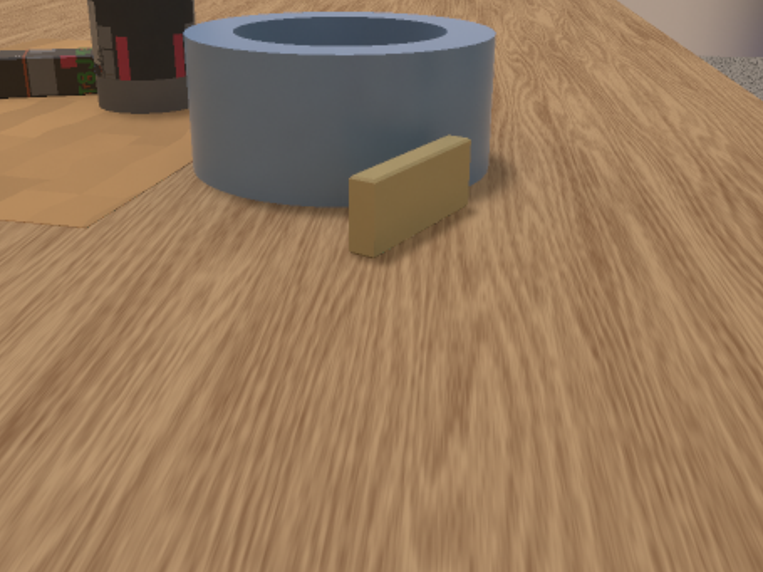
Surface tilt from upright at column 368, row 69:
0 deg
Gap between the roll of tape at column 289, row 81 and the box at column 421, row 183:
0.5 centimetres
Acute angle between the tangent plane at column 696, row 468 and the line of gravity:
90 deg
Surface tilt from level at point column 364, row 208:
90 deg
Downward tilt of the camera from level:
23 deg
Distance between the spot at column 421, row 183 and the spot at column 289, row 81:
5.3 centimetres
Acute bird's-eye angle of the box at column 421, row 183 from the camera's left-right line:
58 deg
